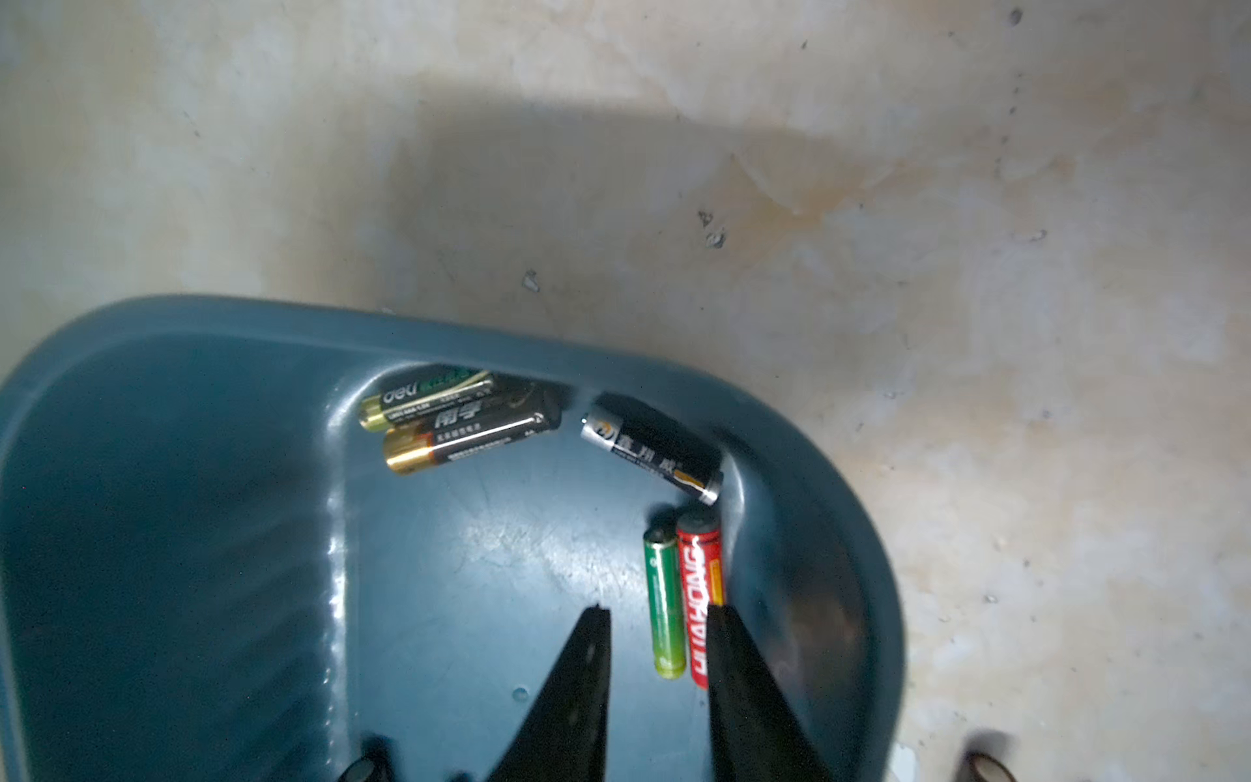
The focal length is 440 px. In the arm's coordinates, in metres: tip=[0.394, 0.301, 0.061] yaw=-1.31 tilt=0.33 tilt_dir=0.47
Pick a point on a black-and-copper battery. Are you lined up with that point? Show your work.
Black-and-copper battery: at (515, 414)
Going straight down, the gripper lands at: (662, 551)
Offset right in the image ≈ -0.040 m
Offset up in the image ≈ 0.040 m
Image right, in the arm's axes = (cos(yaw), sin(yaw)) = (cos(-1.31), sin(-1.31)) = (0.258, -0.966)
Image up, in the arm's axes = (-sin(yaw), cos(yaw)) = (0.966, 0.258)
Move = offset right × image right + offset up × image up = -0.040 × (0.258, -0.966) + 0.040 × (0.966, 0.258) = (0.028, 0.049) m
New position = tip + move = (0.394, 0.301) + (0.028, 0.049) = (0.422, 0.350) m
Length of the move = √(0.028² + 0.049²) = 0.056 m
Lined up (within 0.02 m)? 0.056 ≥ 0.02, so no
